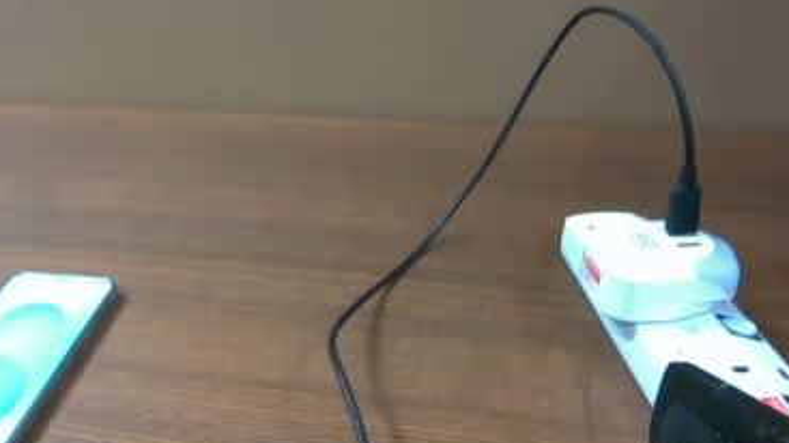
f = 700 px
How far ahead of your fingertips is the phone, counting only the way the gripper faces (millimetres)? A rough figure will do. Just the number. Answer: 223
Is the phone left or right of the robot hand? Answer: left
